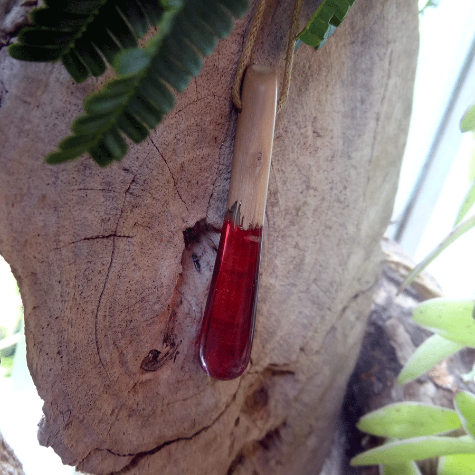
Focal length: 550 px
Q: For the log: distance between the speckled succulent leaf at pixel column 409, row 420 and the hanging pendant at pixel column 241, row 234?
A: ~8.1 centimeters
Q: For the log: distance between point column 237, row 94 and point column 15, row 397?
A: ~8.0 centimeters
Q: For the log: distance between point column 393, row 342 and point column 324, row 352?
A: ~4.0 centimeters
